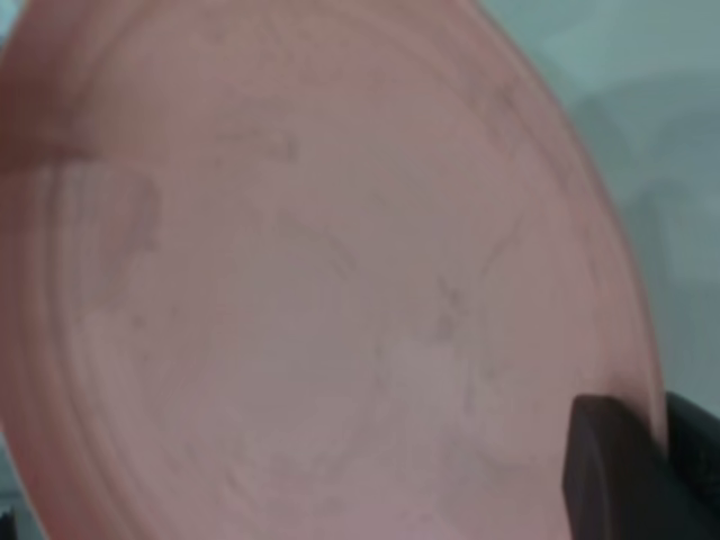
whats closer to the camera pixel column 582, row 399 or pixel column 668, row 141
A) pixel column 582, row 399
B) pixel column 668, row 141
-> A
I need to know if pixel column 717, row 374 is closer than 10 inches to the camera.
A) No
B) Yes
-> B
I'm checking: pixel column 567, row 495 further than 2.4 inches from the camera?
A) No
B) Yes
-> B
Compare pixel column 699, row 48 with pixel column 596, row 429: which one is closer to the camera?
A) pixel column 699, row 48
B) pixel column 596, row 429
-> B
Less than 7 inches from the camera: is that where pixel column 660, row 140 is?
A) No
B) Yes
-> A
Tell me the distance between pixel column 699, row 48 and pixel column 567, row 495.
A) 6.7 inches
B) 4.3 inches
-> A
